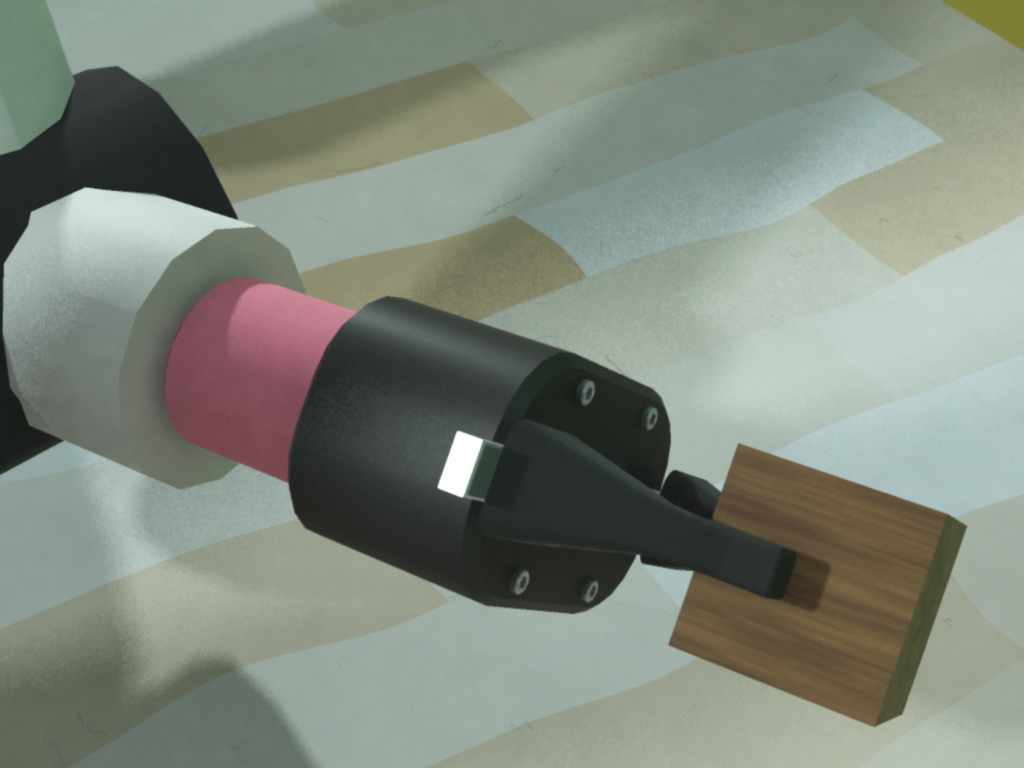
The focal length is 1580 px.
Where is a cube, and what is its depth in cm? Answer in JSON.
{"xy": [833, 592], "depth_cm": 27.6}
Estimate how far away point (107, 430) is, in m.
0.349
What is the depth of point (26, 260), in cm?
35.8
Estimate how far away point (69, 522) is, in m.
0.465
